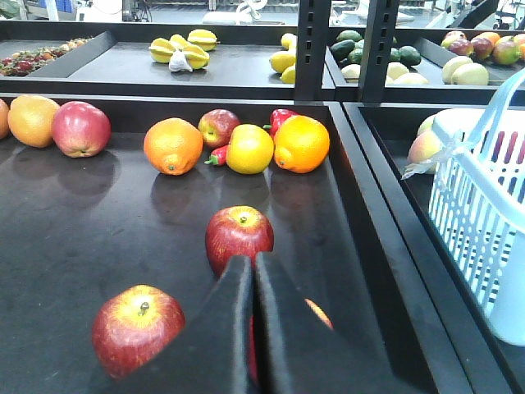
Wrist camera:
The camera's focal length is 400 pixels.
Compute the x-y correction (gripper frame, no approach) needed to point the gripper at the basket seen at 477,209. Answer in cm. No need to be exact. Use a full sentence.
The in-plane displacement from the gripper axis to the basket seen at 477,209 amounts to 23 cm to the right and 11 cm down.
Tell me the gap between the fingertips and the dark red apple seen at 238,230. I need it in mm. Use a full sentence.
The straight-line distance between the gripper tips and the dark red apple seen at 238,230 is 304 mm.
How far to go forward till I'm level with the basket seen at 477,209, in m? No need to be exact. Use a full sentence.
The remaining forward travel before the fingers are even with the basket seen at 477,209 is 0.27 m.
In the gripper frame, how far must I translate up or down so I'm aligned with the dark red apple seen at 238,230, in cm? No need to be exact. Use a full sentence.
The TCP, moving up or down in the gripper's own frame to center on the dark red apple seen at 238,230, needs to go 13 cm down.
